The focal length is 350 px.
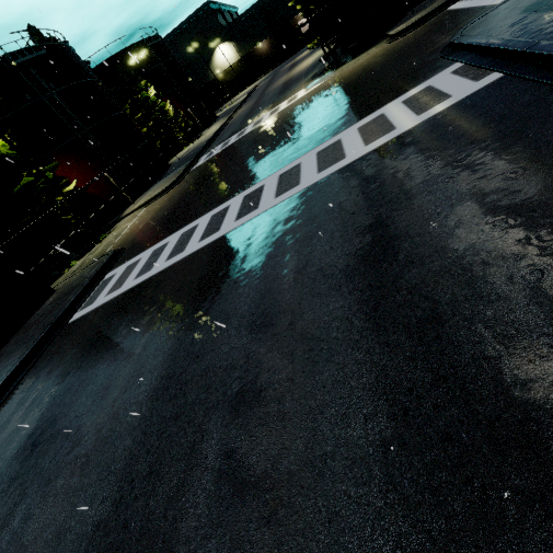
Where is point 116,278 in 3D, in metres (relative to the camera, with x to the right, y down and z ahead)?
(-5.88, 0.02, 13.39)

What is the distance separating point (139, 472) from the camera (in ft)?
15.8

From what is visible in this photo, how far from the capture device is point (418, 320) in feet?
12.6

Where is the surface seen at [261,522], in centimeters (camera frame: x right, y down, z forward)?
(-13, 222, 332)

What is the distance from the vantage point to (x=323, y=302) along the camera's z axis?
16.6 feet

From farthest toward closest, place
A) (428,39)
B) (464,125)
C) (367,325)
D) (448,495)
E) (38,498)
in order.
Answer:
(428,39) → (464,125) → (38,498) → (367,325) → (448,495)

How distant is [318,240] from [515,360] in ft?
13.3

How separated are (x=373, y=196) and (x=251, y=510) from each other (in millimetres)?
5236

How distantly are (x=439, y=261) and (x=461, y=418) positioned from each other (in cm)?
203

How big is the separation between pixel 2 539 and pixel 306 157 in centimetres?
1054

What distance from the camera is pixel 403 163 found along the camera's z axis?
6.75 m

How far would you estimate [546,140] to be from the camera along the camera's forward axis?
470 centimetres

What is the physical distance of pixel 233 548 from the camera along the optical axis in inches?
130

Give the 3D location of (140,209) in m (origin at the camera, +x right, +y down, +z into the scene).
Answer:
(-8.90, -4.50, 23.51)

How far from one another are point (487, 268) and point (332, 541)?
303 centimetres

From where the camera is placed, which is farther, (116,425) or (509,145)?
(116,425)

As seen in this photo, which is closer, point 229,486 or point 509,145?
point 229,486

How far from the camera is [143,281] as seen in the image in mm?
11047

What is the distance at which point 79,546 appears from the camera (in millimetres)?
4496

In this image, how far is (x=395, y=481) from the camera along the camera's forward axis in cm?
287

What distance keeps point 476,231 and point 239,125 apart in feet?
91.1

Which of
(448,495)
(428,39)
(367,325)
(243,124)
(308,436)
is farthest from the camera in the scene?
(243,124)
